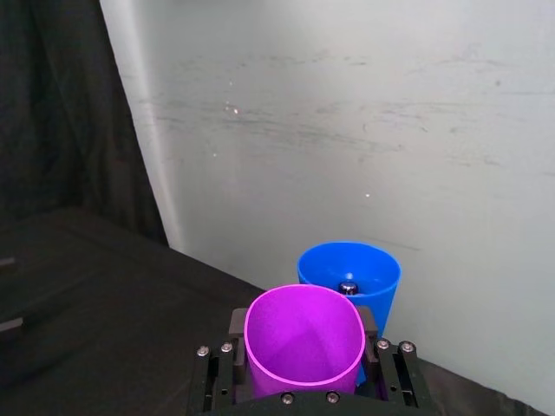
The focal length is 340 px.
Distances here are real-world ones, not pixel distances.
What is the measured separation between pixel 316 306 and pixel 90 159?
0.872m

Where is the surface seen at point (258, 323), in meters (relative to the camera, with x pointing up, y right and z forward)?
(-0.054, -0.008, 0.160)

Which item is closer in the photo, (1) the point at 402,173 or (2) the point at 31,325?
(2) the point at 31,325

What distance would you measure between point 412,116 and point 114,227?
58.0cm

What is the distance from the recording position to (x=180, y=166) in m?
0.964

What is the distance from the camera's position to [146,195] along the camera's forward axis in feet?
3.123

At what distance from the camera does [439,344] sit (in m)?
0.691

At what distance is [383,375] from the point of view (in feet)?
0.421

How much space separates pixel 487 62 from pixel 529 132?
0.113 meters

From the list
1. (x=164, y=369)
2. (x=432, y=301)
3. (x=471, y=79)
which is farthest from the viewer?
(x=432, y=301)

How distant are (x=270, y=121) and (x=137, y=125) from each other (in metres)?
0.451

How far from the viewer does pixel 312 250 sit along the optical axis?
0.751 feet

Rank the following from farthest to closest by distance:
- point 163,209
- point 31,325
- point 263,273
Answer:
point 163,209 → point 263,273 → point 31,325

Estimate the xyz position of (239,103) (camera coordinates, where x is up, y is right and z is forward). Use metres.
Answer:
(0.232, -0.082, 0.753)

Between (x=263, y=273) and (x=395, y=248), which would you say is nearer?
(x=395, y=248)

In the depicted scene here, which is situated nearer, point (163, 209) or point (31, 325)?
point (31, 325)

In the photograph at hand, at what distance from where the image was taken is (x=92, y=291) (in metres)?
0.484

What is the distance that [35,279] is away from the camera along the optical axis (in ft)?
1.699

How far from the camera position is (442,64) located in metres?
0.501

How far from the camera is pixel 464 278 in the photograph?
60.6cm

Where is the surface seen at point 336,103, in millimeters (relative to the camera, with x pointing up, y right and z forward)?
(192, 109, 622)

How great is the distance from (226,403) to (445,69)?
0.543 m

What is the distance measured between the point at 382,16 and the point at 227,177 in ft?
1.632
